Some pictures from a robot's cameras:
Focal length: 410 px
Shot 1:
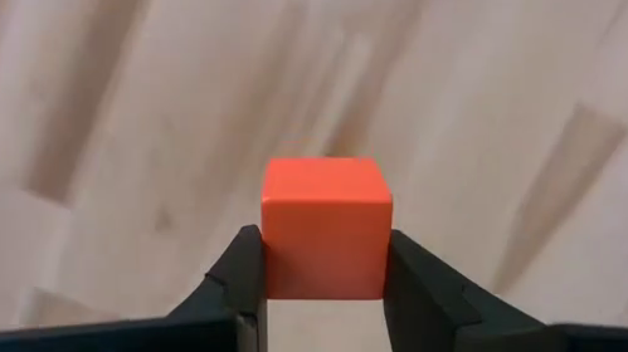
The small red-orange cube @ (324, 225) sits 9.0 centimetres from the camera.
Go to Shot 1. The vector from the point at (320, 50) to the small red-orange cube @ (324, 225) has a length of 9.5 centimetres.
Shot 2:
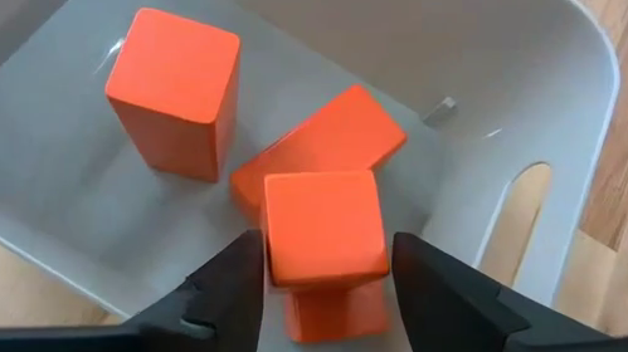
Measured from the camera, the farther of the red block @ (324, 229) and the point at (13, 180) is the point at (13, 180).
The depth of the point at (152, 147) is 13.4 centimetres.
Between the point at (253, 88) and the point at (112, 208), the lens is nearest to the point at (112, 208).
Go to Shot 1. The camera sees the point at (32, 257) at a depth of 16.4 centimetres.
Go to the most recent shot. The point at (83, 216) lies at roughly 14.9 centimetres from the camera.
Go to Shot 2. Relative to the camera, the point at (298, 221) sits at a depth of 10.1 centimetres.
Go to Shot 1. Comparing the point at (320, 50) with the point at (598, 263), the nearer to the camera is the point at (320, 50).
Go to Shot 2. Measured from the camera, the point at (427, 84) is 17.3 centimetres away.
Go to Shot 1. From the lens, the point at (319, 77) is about 16.5 centimetres away.
